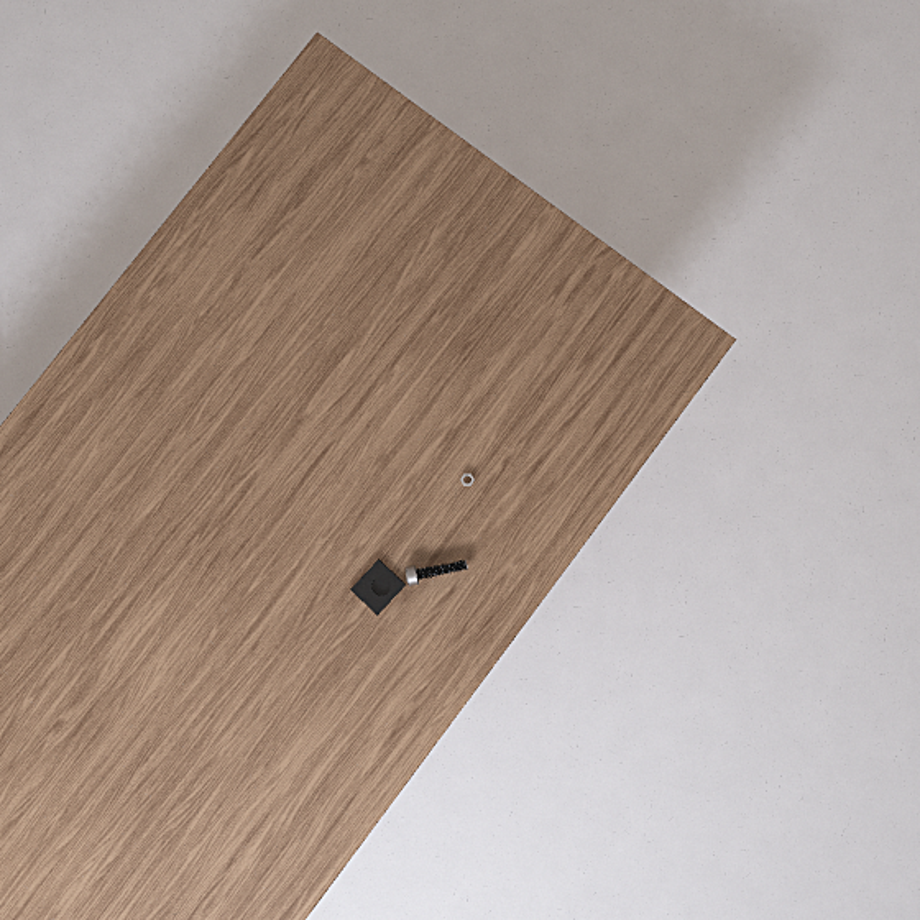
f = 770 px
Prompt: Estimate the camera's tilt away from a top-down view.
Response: 4°

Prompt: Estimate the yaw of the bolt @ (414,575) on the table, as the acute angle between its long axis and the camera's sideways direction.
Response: 11°

